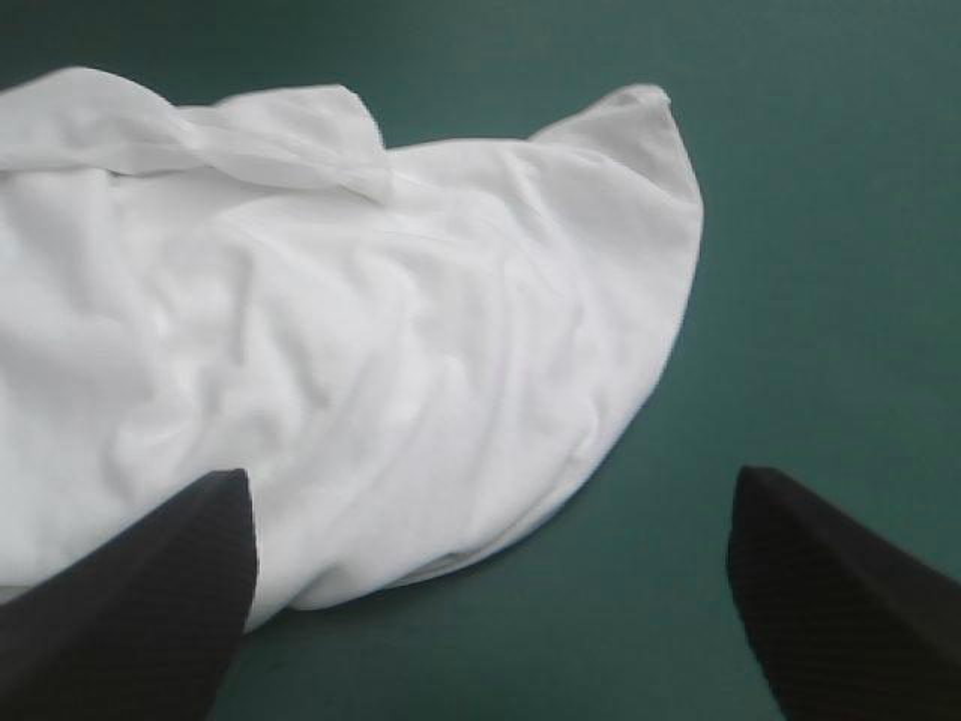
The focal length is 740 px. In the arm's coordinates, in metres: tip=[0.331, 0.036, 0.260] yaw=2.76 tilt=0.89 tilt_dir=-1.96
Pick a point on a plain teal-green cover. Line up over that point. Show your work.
Plain teal-green cover: pixel (816, 364)
Where the gripper would land: (469, 651)
Gap right in the picture ≈ 0.155 m
Gap up in the picture ≈ 0.122 m
Picture right, in the arm's axes = (cos(yaw), sin(yaw)) = (cos(2.76), sin(2.76)) = (-0.928, 0.372)
Picture up, in the arm's axes = (-sin(yaw), cos(yaw)) = (-0.372, -0.928)
Move = gap right × picture right + gap up × picture up = 0.155 × (-0.928, 0.372) + 0.122 × (-0.372, -0.928) = (-0.189, -0.056) m
Target = tip + move = (0.331, 0.036) + (-0.189, -0.056) = (0.142, -0.020) m
Length of the move = √((-0.189)² + (-0.056)²) = 0.197 m
Lined up already (within 0.02 m)? 0.197 ≥ 0.02, so no
